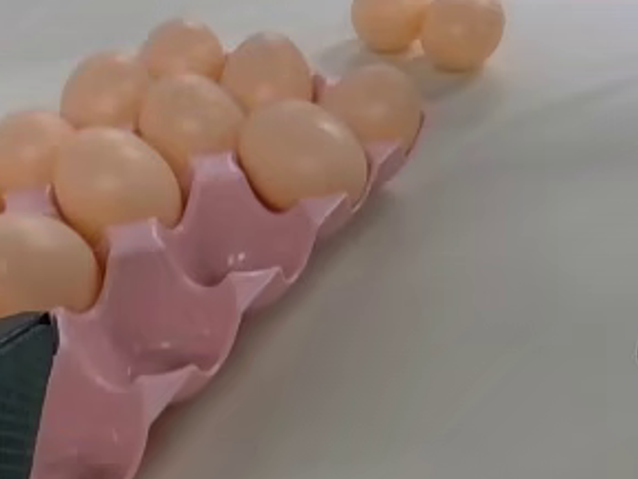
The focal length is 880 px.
Guess how far the carton at x=213, y=254 is from the lens. Report lengths in cm.
=> 24.2
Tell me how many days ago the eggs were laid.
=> Can't tell from the photo.
How much is the distance from the carton at x=213, y=254 to the spot at pixel x=458, y=283 in cm?
=> 7.9
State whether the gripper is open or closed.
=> It can't be determined, because only a dark piece that may be part of the gripper is visible at the left edge.
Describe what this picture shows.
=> Light brown eggs sit in a partly filled pink egg tray on a pale surface, with two more eggs lying beyond it and a dark object at the left edge.
